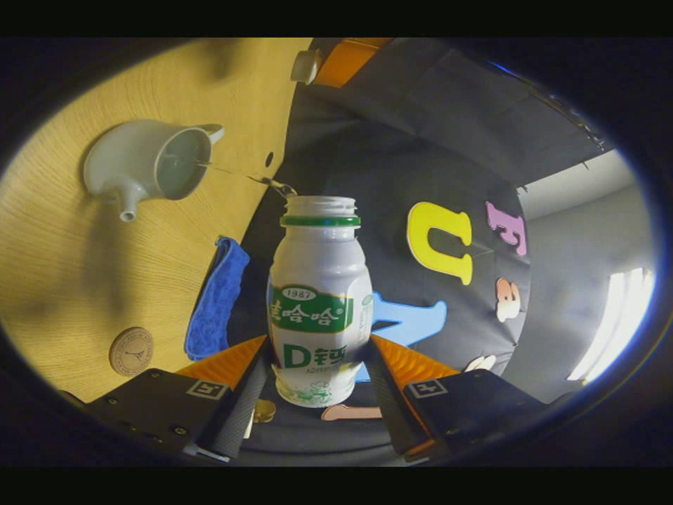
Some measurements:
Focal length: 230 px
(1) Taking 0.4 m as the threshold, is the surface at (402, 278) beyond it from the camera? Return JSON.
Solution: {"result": true}
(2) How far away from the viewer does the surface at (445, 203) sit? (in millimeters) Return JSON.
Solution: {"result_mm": 726}
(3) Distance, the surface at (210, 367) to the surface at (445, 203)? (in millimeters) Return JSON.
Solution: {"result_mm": 820}
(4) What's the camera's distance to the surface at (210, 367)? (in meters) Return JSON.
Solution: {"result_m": 0.085}
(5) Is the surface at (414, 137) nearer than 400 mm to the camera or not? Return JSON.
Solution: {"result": false}
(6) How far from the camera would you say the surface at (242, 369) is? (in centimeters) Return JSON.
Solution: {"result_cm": 8.8}
